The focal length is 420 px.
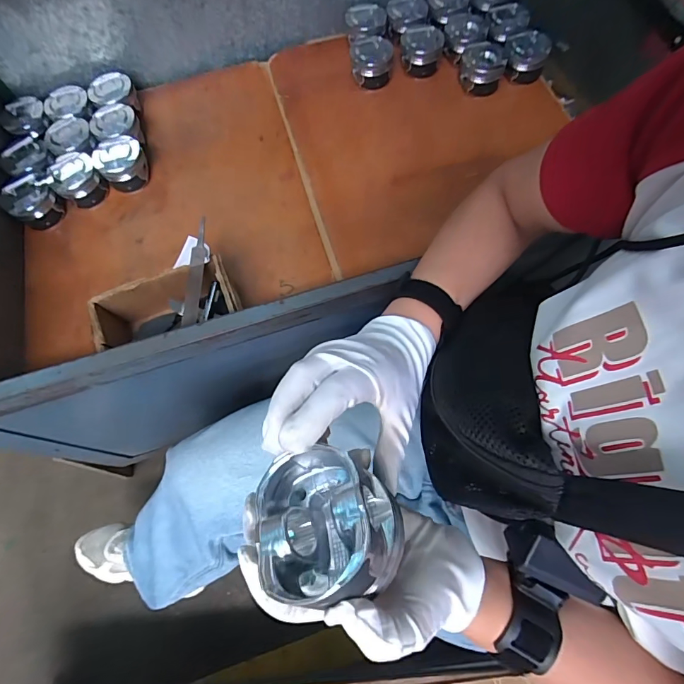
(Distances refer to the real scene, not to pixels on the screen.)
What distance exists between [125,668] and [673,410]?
110.3cm

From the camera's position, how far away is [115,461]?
2.637ft

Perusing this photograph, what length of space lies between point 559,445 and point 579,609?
0.436 ft

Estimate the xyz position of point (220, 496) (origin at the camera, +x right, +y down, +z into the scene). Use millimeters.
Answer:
(-134, 169, 459)

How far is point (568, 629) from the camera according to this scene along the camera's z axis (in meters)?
0.302

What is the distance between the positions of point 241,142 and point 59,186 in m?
0.318

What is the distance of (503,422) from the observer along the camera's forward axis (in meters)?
0.278

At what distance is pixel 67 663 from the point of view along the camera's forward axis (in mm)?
894

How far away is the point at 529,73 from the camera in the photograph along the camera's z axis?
791 millimetres

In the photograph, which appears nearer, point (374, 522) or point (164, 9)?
point (374, 522)

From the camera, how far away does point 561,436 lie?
0.899ft

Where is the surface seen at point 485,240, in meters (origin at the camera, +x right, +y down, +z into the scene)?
(0.129, -0.091, 0.377)

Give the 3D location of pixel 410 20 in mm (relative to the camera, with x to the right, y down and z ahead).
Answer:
(136, -635, 825)

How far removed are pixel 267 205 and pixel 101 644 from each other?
3.242ft

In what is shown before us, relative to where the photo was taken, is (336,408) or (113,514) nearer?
(336,408)

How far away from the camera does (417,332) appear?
34.7cm

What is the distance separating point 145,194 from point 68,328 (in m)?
0.276

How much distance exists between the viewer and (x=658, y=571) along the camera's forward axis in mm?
208

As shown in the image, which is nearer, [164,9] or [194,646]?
[164,9]

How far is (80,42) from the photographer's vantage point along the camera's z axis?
761mm

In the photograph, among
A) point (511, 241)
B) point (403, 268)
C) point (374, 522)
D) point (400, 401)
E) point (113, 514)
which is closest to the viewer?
point (374, 522)

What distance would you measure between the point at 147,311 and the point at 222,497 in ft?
1.075

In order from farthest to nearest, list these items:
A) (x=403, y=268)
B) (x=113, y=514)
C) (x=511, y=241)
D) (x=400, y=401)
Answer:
(x=113, y=514), (x=403, y=268), (x=511, y=241), (x=400, y=401)
